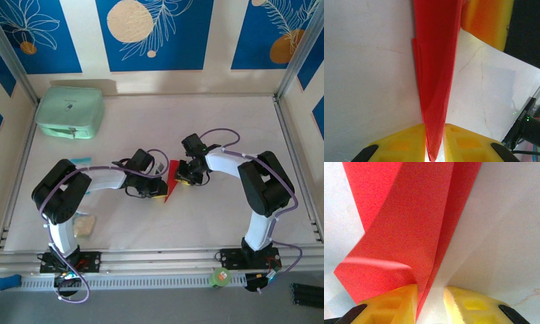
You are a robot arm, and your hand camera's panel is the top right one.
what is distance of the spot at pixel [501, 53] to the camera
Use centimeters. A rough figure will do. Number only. 16
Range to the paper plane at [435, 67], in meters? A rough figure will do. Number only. 0.09
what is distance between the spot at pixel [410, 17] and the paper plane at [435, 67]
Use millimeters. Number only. 33
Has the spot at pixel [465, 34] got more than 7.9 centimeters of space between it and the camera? Yes.
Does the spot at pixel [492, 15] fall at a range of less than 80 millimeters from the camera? Yes.
